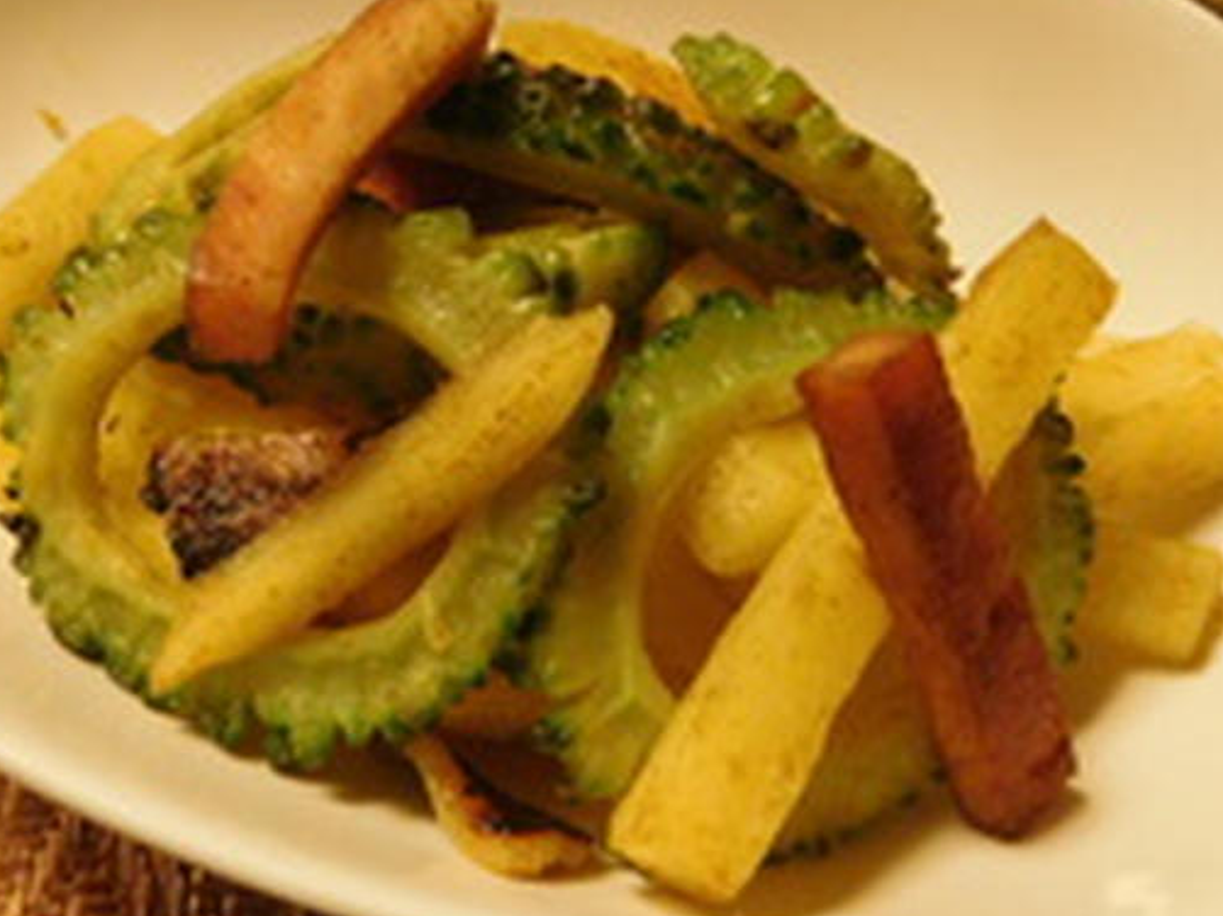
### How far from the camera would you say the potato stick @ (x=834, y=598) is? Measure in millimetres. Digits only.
287

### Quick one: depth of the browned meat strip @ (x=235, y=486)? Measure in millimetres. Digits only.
308

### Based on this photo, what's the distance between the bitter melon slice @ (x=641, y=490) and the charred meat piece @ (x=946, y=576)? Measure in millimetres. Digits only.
28

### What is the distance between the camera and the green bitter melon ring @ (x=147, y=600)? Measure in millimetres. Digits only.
304

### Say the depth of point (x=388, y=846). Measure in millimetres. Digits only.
291

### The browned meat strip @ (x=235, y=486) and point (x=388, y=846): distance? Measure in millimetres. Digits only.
37

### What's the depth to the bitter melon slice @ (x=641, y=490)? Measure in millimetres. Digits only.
295

